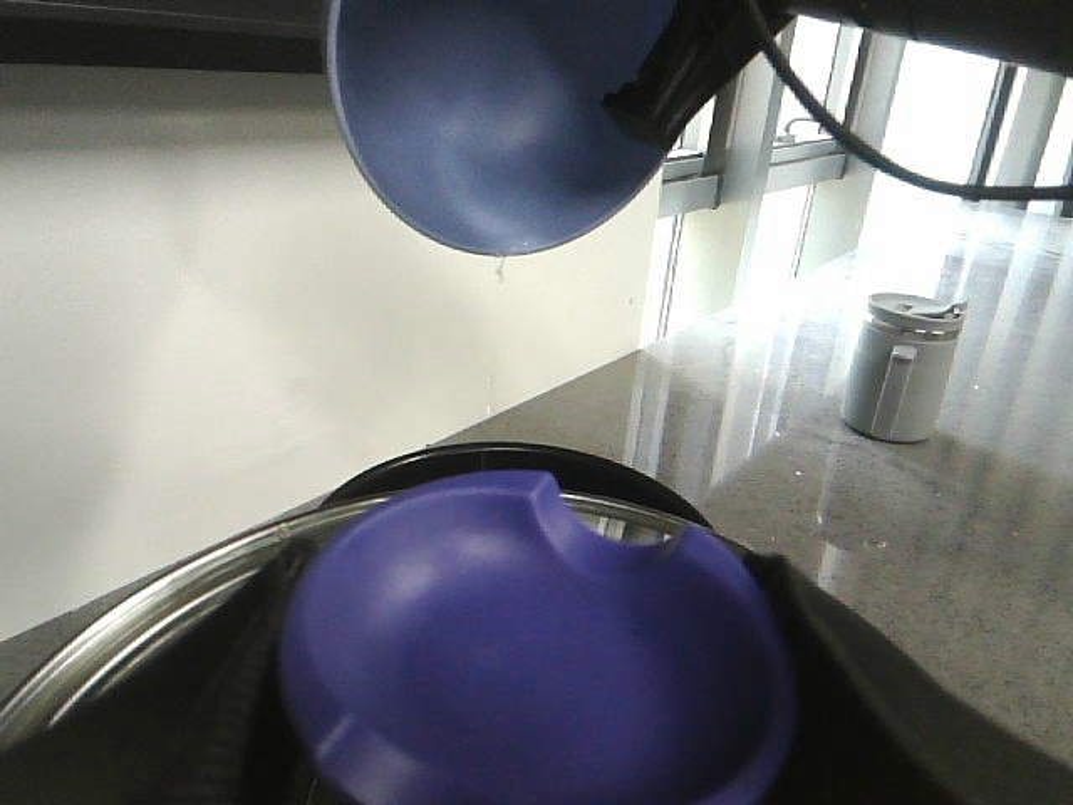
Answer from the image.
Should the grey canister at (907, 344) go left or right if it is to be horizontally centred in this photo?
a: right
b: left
b
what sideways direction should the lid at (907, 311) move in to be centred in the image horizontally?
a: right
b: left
b
